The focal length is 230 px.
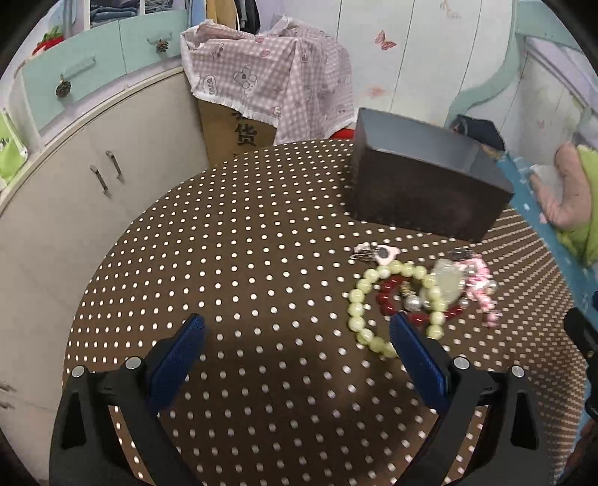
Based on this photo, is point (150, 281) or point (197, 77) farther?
point (197, 77)

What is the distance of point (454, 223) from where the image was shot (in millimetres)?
170

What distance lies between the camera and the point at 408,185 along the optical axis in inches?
5.98

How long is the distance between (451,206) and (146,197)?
2.876 ft

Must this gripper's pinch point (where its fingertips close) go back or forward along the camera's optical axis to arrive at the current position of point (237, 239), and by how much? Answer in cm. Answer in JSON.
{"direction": "forward", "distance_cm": 4.5}

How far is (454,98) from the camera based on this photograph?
97.0cm

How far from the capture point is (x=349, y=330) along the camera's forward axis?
13.6cm

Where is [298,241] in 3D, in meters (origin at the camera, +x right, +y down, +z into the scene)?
(-0.001, -0.007, 0.176)

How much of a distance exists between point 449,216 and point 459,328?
3.63 inches

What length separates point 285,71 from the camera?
1.861 ft

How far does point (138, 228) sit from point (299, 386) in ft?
0.632

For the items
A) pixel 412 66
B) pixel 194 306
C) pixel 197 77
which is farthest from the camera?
pixel 412 66

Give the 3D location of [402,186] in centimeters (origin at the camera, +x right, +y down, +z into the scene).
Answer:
(7.6, -4.7, 15.4)

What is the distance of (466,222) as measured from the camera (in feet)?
0.542

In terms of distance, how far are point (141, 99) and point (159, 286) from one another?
29.40 inches

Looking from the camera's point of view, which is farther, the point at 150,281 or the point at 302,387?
the point at 150,281

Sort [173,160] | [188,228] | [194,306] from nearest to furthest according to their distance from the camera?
[194,306], [188,228], [173,160]

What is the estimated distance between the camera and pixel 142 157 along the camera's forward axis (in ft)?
1.989

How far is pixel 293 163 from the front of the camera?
0.792ft

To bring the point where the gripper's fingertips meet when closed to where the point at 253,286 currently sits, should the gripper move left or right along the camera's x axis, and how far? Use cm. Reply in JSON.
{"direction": "left", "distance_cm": 3.1}

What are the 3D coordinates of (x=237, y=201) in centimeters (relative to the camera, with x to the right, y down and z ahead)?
(-5.7, -4.4, 20.2)

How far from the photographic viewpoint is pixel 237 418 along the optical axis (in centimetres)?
10.1

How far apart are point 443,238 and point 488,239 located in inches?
2.77

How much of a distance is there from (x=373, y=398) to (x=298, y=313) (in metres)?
0.072

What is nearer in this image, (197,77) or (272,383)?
(272,383)

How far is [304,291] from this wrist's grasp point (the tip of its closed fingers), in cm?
2.3

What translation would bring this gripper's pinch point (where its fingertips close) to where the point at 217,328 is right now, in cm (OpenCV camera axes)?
(-5.1, 1.4, 0.2)
